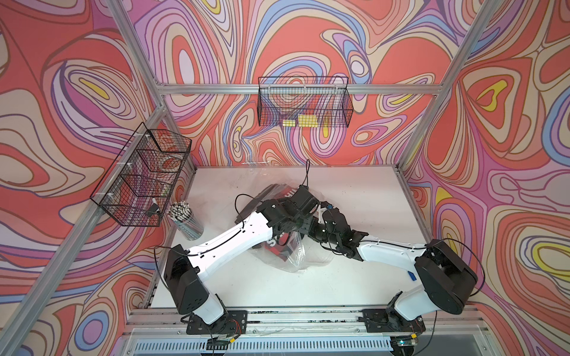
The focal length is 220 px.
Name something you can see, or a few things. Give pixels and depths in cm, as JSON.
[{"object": "yellow sticky note pads", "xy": [304, 121], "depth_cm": 84.7}, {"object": "aluminium frame rail front", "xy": [284, 332], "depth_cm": 73.9}]
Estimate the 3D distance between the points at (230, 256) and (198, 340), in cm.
48.1
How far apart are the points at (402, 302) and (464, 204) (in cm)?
47.1
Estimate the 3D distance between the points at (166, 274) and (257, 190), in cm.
64.4
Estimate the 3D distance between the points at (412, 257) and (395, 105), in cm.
77.9
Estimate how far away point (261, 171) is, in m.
1.206
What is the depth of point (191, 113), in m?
1.015
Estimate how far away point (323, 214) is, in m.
0.702
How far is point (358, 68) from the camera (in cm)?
88.6
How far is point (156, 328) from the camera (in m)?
0.738
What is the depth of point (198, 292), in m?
0.422
